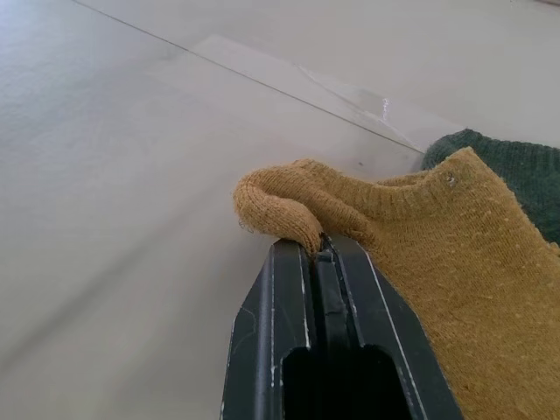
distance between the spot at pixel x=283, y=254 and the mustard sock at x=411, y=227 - 48 mm
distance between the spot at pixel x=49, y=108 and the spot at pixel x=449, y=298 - 205 mm
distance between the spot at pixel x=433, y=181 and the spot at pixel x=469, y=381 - 54 mm
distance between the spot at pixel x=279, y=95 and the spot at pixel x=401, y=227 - 118 mm
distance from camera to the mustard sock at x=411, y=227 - 104 mm
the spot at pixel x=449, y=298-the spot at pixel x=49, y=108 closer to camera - the spot at pixel x=449, y=298
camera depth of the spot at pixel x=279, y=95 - 193 mm
